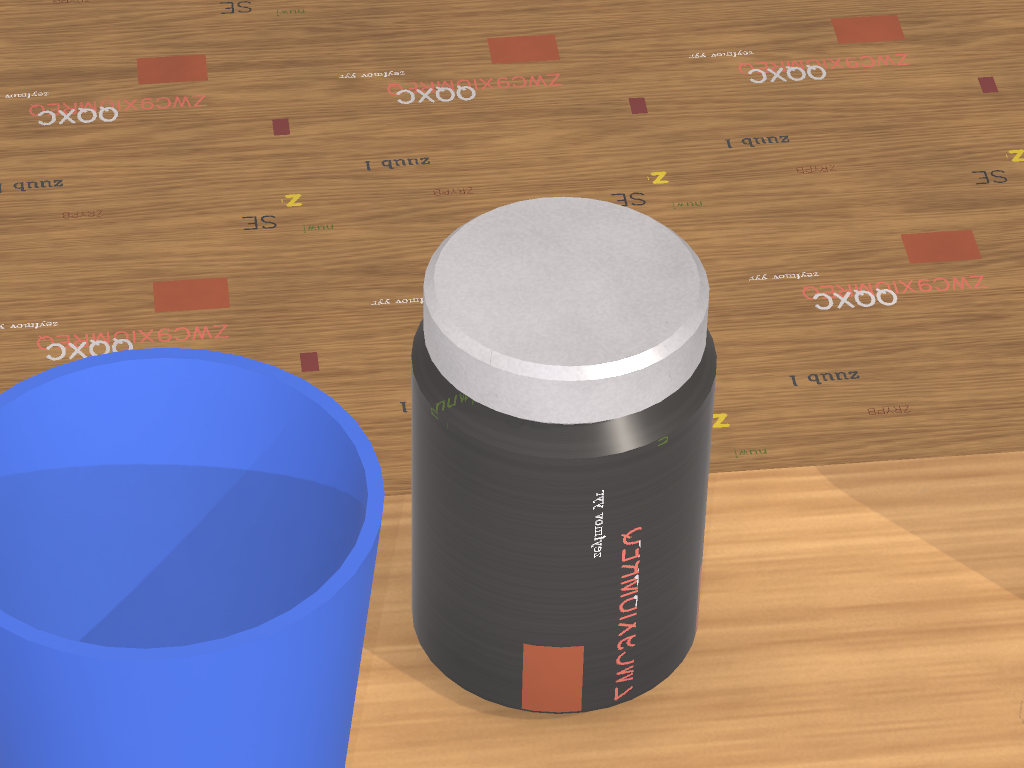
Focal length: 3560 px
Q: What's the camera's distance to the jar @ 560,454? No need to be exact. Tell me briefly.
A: Close to 27in.
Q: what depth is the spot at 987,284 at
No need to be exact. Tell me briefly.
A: About 82in.
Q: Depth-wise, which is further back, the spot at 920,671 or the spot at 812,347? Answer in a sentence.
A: The spot at 812,347 is farther.
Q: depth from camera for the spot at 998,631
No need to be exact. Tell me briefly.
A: About 30in.
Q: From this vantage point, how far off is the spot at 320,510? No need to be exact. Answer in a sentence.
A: It's 26in away.
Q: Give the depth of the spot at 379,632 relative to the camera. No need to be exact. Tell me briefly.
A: Roughly 30in from the viewpoint.
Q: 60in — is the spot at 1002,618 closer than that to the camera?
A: Yes
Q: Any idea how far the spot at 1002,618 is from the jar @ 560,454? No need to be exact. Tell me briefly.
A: Around 5in, point to point.
